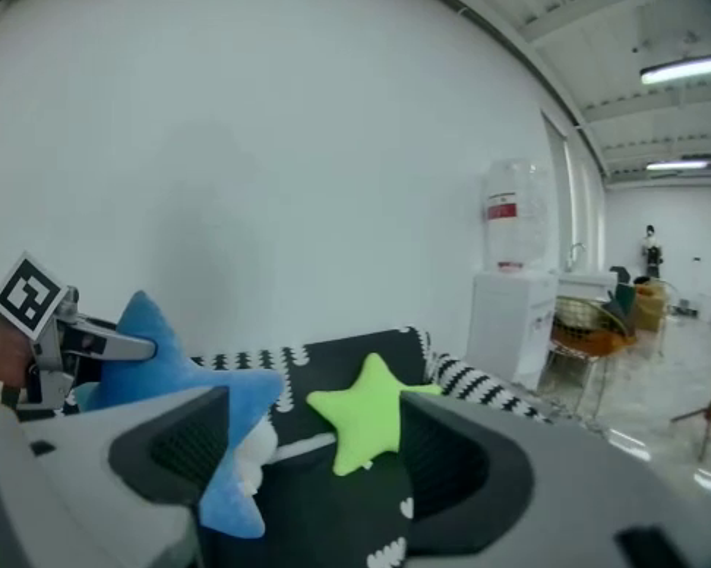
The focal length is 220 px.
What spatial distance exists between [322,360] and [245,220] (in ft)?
1.516

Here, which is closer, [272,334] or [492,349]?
[272,334]

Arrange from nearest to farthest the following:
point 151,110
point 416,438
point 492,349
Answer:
point 416,438, point 151,110, point 492,349

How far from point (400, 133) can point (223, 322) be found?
0.898m

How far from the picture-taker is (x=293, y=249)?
61.9 centimetres

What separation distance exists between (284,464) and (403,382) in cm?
45.2

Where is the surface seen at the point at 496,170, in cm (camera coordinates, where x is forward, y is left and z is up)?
(88.1, -64.8, 50.0)

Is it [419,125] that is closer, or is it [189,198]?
[189,198]

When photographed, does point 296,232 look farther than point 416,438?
Yes

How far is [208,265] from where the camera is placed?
1.680ft

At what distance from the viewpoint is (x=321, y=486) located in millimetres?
414

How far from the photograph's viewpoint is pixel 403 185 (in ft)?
2.550

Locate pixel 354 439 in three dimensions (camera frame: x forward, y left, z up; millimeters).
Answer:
(485, -10, -386)

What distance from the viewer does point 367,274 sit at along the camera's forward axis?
0.741 meters

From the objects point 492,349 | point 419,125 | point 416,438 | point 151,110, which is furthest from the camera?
point 492,349

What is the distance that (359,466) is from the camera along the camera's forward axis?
468 millimetres

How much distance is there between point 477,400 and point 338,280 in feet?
1.856

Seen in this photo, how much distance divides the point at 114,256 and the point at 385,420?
0.853m

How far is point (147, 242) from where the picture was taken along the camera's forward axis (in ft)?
1.398

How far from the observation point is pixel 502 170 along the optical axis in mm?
857

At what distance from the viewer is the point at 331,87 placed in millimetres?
620

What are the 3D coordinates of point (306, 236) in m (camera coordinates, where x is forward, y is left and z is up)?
(0.633, 0.143, 0.142)

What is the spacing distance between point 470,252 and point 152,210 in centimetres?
120.0
